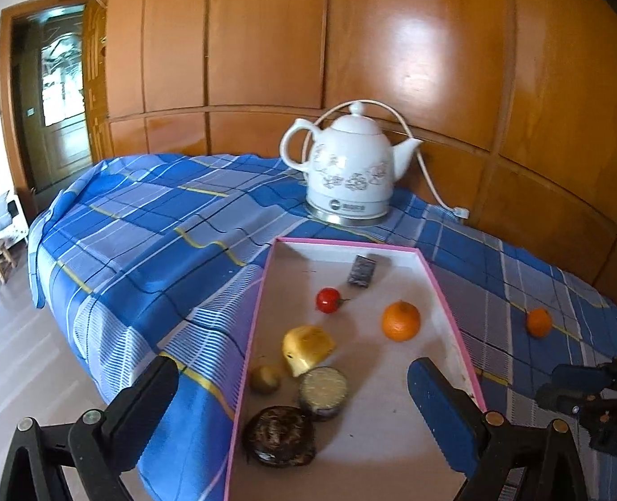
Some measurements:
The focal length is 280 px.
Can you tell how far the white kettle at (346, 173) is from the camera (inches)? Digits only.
16.0
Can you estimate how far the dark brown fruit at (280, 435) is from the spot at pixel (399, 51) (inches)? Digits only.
25.2
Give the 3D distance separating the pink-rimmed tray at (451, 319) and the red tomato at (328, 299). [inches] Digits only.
5.0
